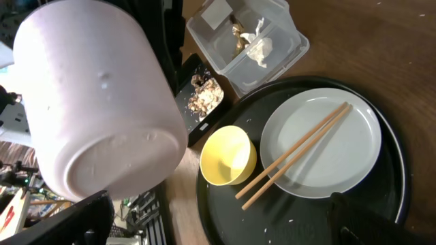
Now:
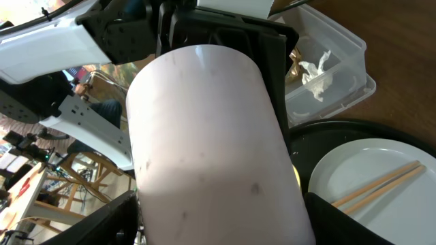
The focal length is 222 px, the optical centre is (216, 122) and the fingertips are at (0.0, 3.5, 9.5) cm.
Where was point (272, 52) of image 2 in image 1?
[139, 1]
